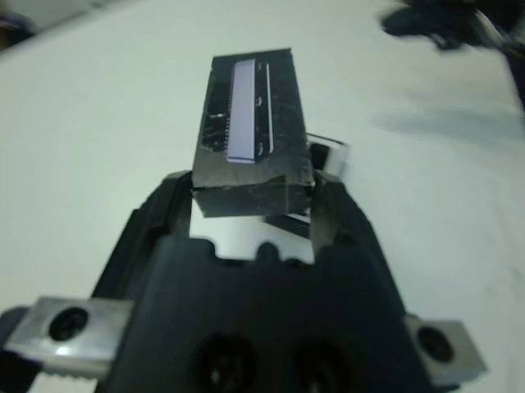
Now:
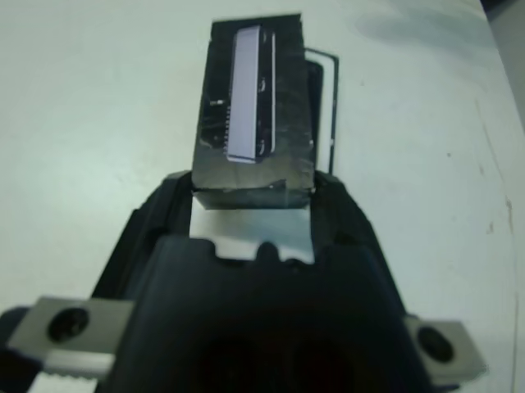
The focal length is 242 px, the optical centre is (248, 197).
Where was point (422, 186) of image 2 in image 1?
[418, 245]
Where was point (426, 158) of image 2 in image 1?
[426, 223]
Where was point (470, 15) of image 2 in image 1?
[495, 103]
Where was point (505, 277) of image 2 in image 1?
[509, 344]
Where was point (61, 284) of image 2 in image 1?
hidden
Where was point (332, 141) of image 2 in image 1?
hidden
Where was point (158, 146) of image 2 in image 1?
hidden
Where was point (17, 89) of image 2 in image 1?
[130, 154]
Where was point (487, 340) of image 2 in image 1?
out of view
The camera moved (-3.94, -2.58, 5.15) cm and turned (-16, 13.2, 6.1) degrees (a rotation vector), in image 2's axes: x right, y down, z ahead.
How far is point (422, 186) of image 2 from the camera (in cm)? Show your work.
Match in image 1: (418, 245)
Lens distortion: small
Corrected for the turn = (418, 245) rotated by (16, -13.2, -6.1) degrees = (345, 162)
Parallax in x = 345 − 422 = -77 px
Pixels from centre = 345 − 248 = 97 px
Depth = (focal length × move right − pixels from centre × move ahead) / parallax = (242 × (-3.94) − 97 × 5.15) / (-77) = (-953.48 − 499.55) / (-77) = -1453.03 / (-77) = 18.9 cm
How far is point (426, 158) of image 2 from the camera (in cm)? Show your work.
Match in image 1: (426, 223)
Lens distortion: small
Corrected for the turn = (426, 223) rotated by (16, -13.2, -6.1) degrees = (352, 141)
Parallax in x = 352 − 426 = -74 px
Pixels from centre = 352 − 248 = 104 px
Depth = (focal length × move right − pixels from centre × move ahead) / parallax = (242 × (-3.94) − 104 × 5.15) / (-74) = (-953.48 − 535.6) / (-74) = -1489.08 / (-74) = 20.1 cm
